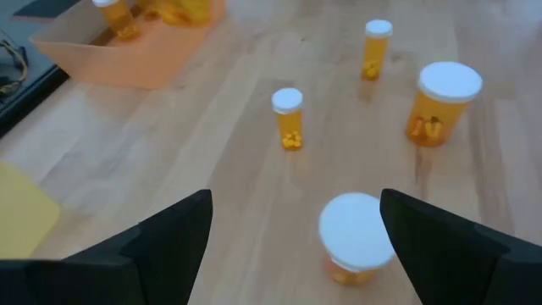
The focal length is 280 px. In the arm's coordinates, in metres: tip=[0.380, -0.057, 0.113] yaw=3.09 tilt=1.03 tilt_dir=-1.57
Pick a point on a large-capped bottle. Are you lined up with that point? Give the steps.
Large-capped bottle: pixel (356, 235)
Spot straight below the gripper: (302, 283)
Error right in the image ≈ 0.031 m
Error up in the image ≈ 0.008 m
Image right, in the arm's axes = (cos(yaw), sin(yaw)) = (cos(3.09), sin(3.09)) = (-0.999, 0.052)
Image up, in the arm's axes = (-sin(yaw), cos(yaw)) = (-0.052, -0.999)
Move = error right × image right + error up × image up = 0.031 × (-0.999, 0.052) + 0.008 × (-0.052, -0.999) = (-0.031, -0.006) m
Target = tip + move = (0.380, -0.057) + (-0.031, -0.006) = (0.349, -0.063) m
Length of the move = √((-0.031)² + (-0.006)²) = 0.032 m
Lined up (within 0.02 m)? 0.032 ≥ 0.02, so no
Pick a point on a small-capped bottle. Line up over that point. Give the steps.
Small-capped bottle: pixel (288, 117)
Spot straight below the gripper: (302, 283)
Error right in the image ≈ -0.003 m
Error up in the image ≈ 0.122 m
Image right, in the arm's axes = (cos(yaw), sin(yaw)) = (cos(3.09), sin(3.09)) = (-0.999, 0.052)
Image up, in the arm's axes = (-sin(yaw), cos(yaw)) = (-0.052, -0.999)
Move = error right × image right + error up × image up = -0.003 × (-0.999, 0.052) + 0.122 × (-0.052, -0.999) = (-0.003, -0.122) m
Target = tip + move = (0.380, -0.057) + (-0.003, -0.122) = (0.377, -0.179) m
Length of the move = √((-0.003)² + (-0.122)²) = 0.122 m
Lined up already (within 0.02 m)? 0.122 ≥ 0.02, so no
